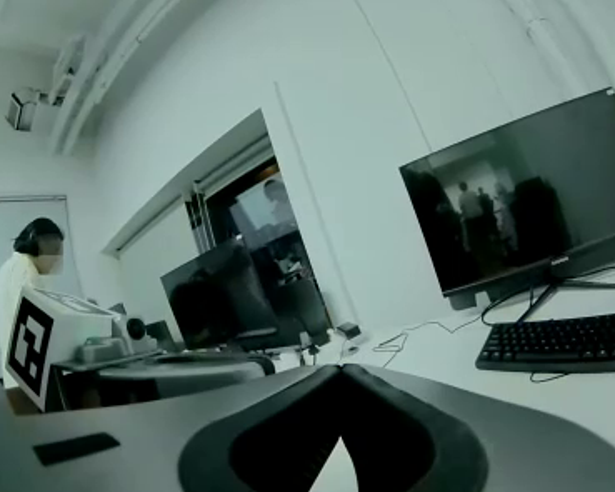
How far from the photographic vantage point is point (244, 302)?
0.874 meters

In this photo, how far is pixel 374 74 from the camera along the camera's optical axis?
827 mm

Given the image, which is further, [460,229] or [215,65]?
[215,65]

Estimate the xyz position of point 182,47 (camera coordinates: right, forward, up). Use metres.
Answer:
(-0.873, 1.369, 1.308)

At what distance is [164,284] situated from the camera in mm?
1160

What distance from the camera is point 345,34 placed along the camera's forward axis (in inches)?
33.78

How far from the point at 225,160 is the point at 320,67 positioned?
0.772m

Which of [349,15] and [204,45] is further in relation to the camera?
[204,45]

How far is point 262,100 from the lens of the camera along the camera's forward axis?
1066mm

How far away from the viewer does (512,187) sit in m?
0.480

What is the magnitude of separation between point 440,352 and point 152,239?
211.1 centimetres

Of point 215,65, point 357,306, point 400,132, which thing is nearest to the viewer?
point 400,132

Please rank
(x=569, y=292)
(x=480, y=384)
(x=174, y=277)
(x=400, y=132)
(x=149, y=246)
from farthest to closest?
(x=149, y=246) > (x=174, y=277) > (x=400, y=132) > (x=569, y=292) > (x=480, y=384)

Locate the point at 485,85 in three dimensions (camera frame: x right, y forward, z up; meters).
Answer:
(0.594, 0.646, 0.554)

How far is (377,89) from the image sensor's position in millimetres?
829

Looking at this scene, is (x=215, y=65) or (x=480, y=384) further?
(x=215, y=65)

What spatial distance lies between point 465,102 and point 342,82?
0.476 metres

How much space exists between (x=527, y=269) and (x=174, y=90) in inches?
78.58

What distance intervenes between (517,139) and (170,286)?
1.395m

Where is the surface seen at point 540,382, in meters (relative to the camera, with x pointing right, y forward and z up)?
(0.374, 0.281, -0.230)

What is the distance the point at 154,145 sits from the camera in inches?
60.80

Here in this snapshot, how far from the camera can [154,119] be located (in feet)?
5.042

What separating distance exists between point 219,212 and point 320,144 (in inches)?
35.68
